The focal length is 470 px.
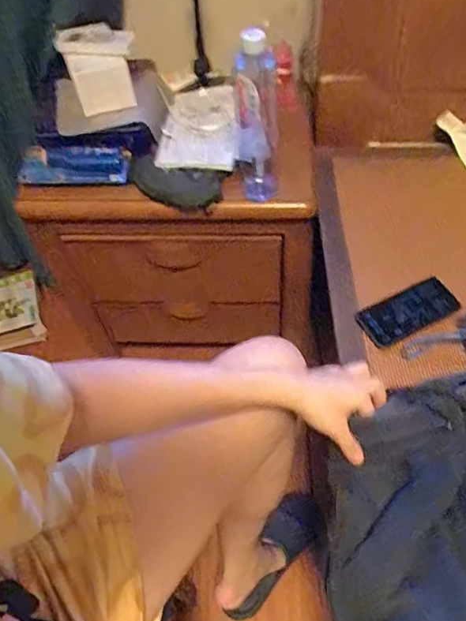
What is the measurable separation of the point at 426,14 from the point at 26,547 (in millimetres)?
1010

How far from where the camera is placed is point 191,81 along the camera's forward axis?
101.6 centimetres

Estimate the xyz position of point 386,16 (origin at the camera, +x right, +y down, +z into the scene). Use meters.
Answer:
(0.272, -0.510, 0.876)

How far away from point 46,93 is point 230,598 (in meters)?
0.984

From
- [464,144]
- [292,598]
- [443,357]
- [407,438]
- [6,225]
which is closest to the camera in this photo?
[407,438]

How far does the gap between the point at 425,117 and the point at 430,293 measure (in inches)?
17.57

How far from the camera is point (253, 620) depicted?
825 mm

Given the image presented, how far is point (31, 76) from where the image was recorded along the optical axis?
916 millimetres

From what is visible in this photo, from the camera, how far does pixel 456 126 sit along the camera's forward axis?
941 mm

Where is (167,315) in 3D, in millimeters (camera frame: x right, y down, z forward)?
(-142, 14, 1065)

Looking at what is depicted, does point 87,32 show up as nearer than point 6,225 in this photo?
Yes

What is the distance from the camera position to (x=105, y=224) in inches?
34.58

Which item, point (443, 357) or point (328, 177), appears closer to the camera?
point (443, 357)

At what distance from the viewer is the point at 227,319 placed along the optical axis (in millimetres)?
1069

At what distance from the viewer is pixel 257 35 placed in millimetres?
637

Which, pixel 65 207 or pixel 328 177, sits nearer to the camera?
pixel 65 207

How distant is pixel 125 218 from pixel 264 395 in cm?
53.5

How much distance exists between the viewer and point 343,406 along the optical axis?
0.486 meters

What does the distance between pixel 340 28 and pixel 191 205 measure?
0.418m

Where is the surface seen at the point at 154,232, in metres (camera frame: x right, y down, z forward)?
(-0.139, -0.137, 0.885)

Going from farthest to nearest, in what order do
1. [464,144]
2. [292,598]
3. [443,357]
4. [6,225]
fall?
[6,225] > [464,144] > [292,598] > [443,357]

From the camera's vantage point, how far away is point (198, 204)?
32.97 inches

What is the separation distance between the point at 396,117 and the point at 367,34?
156mm
